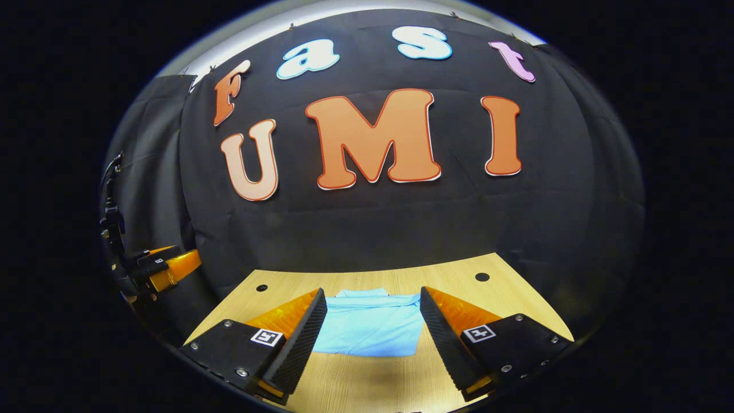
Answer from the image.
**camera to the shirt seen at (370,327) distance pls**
39.1 cm

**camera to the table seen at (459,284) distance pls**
51.8 cm

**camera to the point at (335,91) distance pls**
47.6 cm

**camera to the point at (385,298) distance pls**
50.8 cm

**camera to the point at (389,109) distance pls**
47.2 cm

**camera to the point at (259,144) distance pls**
56.1 cm

